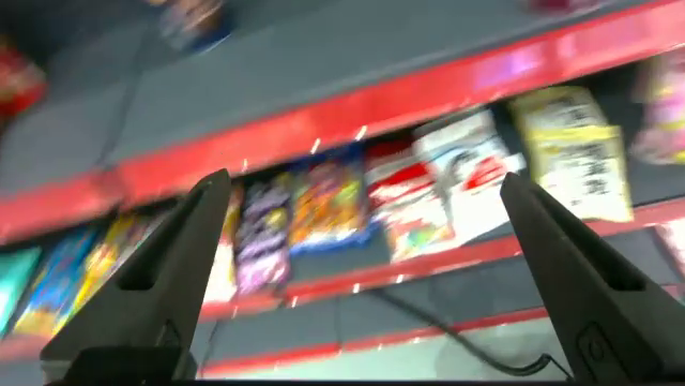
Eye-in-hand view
3D distance between the snack bags at pixel (x=450, y=198) and the spot at (x=557, y=294):
22.2 in.
3D distance between the spot at (x=280, y=112) and the spot at (x=412, y=165):
16.6 in.
3D distance between the spot at (x=328, y=369) and the spot at (x=460, y=359):
14.6 in.
3D distance between the spot at (x=50, y=247) and the spot at (x=279, y=235):
25.9 in.
the snack bags at pixel (x=450, y=198) camera depth:
25.2 in.
